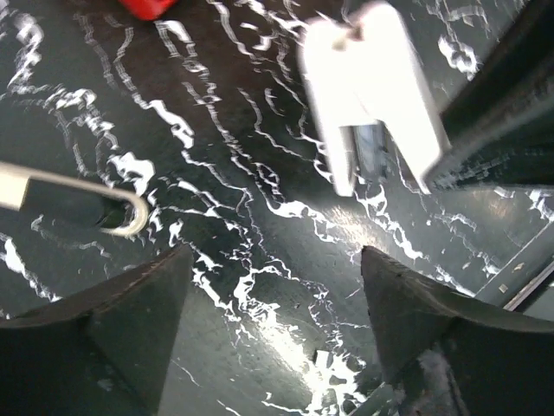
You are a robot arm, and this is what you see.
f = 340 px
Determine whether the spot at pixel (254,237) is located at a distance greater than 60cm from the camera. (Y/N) N
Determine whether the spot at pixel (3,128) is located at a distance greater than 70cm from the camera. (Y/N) N
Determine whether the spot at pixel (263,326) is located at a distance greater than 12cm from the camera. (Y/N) Y
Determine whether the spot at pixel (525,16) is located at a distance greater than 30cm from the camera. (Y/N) N
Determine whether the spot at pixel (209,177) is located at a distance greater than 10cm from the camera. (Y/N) Y
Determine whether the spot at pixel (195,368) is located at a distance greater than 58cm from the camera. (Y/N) N
